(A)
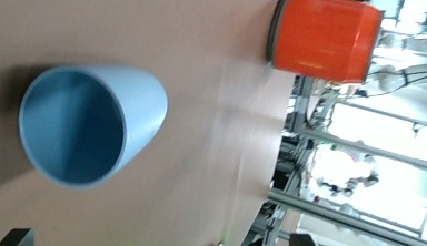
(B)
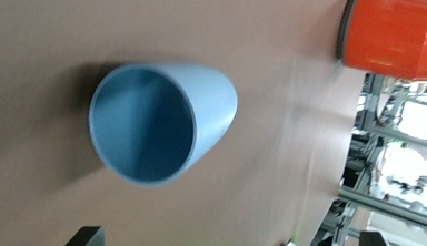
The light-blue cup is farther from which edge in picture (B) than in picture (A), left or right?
left
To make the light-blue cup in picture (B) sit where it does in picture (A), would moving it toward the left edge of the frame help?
yes
